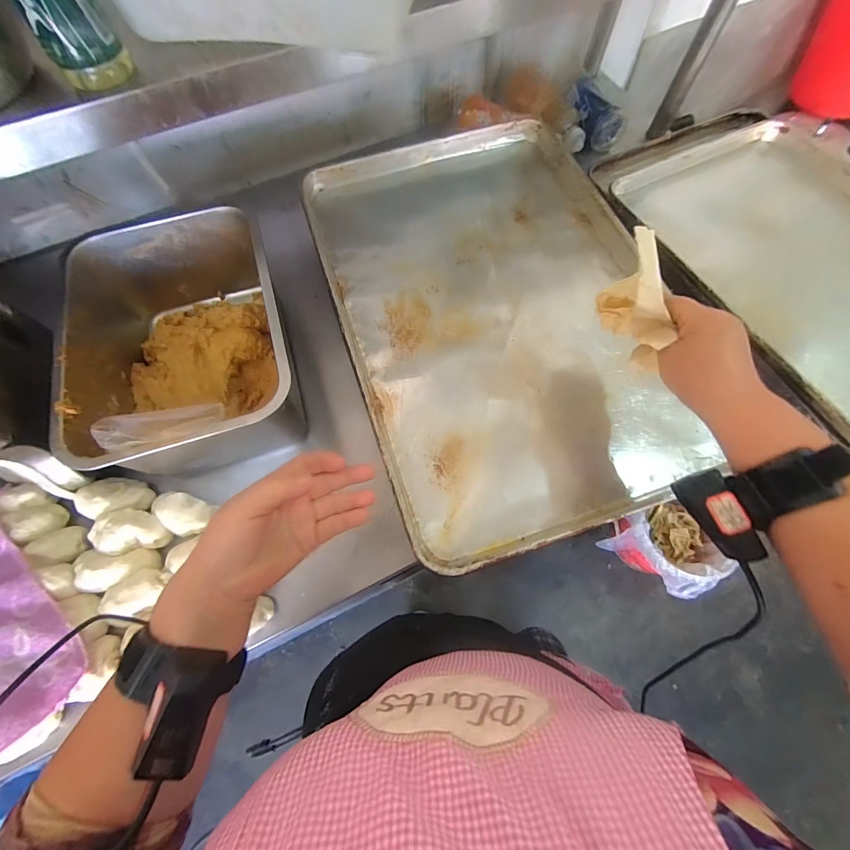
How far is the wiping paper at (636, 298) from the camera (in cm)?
34.6
